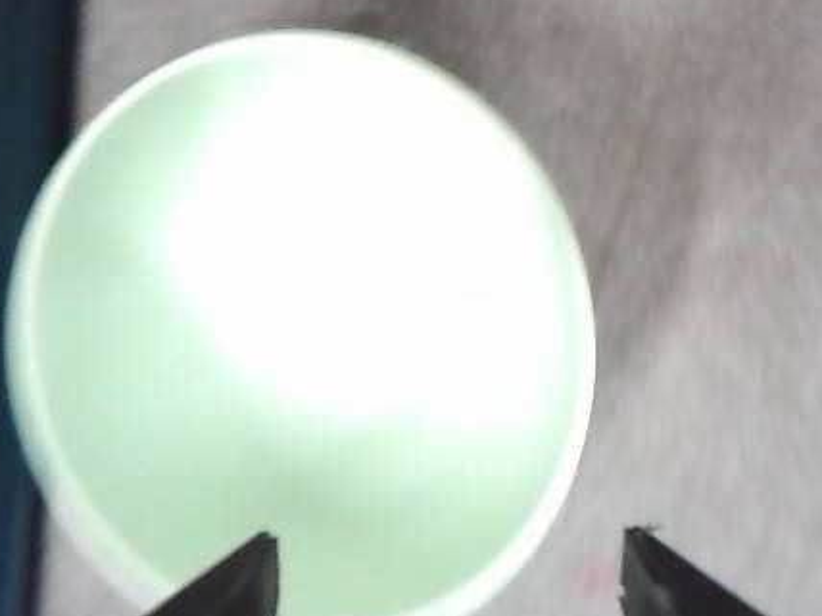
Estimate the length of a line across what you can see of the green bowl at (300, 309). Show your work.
True size ≈ 14.0 cm
Edges: (28, 226), (578, 454)
Apparent size = √((578 − 28)² + (454 − 226)²) = 595 px
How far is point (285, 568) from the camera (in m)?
0.223
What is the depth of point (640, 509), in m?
0.239
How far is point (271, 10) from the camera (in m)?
0.241
